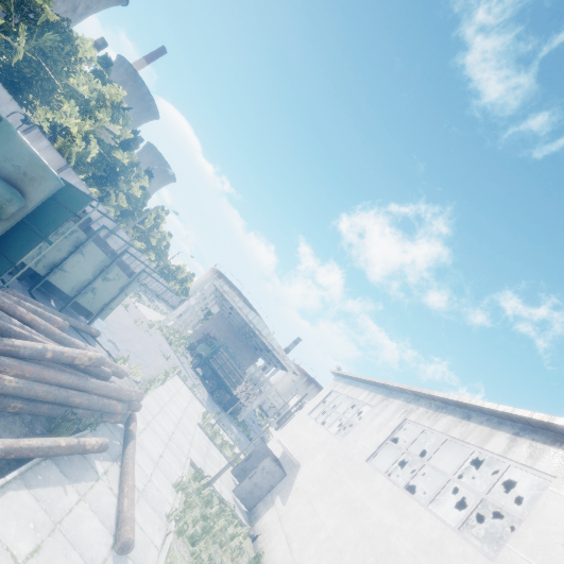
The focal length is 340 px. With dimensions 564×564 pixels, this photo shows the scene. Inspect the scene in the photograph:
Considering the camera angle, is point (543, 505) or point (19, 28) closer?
point (543, 505)

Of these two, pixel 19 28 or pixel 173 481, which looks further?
pixel 19 28

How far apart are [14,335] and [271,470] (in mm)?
12313

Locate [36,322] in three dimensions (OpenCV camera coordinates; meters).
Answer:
(-5.50, 0.91, 7.25)

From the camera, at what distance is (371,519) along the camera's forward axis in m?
9.36

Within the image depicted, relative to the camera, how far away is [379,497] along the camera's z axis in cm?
986

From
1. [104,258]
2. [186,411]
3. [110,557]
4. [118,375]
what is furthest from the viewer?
[186,411]

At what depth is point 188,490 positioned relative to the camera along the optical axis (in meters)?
10.7

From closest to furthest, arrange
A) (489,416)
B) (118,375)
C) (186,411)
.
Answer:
(489,416)
(118,375)
(186,411)

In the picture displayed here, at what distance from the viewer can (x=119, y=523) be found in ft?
20.2

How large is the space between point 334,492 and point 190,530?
204 inches

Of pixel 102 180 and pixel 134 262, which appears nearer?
pixel 102 180

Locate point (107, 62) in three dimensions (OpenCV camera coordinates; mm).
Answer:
(-13823, -17307, 26148)

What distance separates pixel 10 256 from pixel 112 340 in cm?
811

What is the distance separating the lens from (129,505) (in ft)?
21.6

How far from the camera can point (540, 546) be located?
6161mm

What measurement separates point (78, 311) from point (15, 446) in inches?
366

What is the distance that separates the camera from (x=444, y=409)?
36.9 ft

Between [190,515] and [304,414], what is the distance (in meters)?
11.1

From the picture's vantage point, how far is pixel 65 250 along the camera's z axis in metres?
11.4

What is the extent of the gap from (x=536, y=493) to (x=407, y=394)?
474 cm

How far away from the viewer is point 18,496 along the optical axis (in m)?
4.84

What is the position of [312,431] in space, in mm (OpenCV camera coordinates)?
(1464, 7482, 16994)
